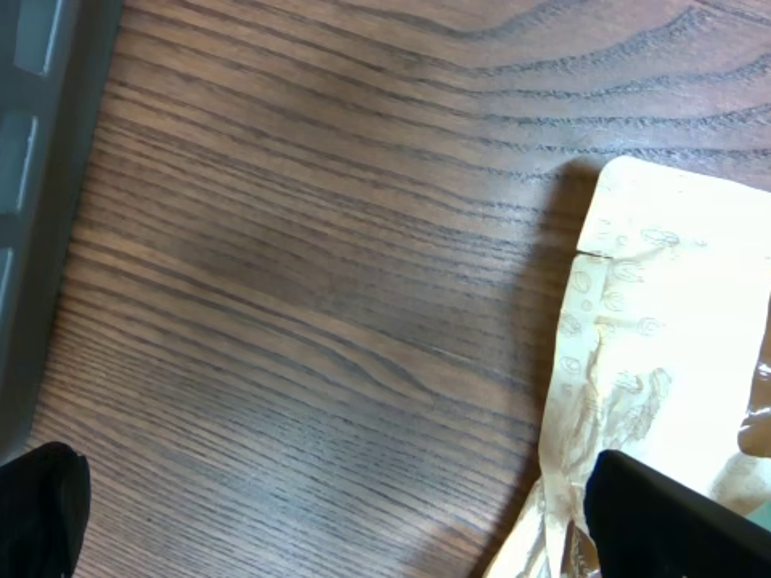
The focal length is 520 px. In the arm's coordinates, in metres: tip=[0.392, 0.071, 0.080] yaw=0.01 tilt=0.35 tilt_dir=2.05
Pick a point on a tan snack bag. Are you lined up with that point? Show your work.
Tan snack bag: pixel (697, 382)
Going straight down, the gripper lands at: (368, 354)
Error right in the picture ≈ 0.081 m
Error up in the picture ≈ 0.008 m (measured parallel to the ground, though from here the point appears below the landing spot)
Picture right, in the arm's axes = (cos(yaw), sin(yaw)) = (cos(0.01), sin(0.01)) = (1.000, 0.010)
Picture up, in the arm's axes = (-sin(yaw), cos(yaw)) = (-0.010, 1.000)
Move = error right × picture right + error up × picture up = 0.081 × (1.000, 0.010) + 0.008 × (-0.010, 1.000) = (0.081, 0.009) m
Target = tip + move = (0.392, 0.071) + (0.081, 0.009) = (0.473, 0.080) m
Distance to move = √(0.081² + 0.009²) = 0.081 m
Lined up (within 0.02 m)? 0.081 ≥ 0.02, so no
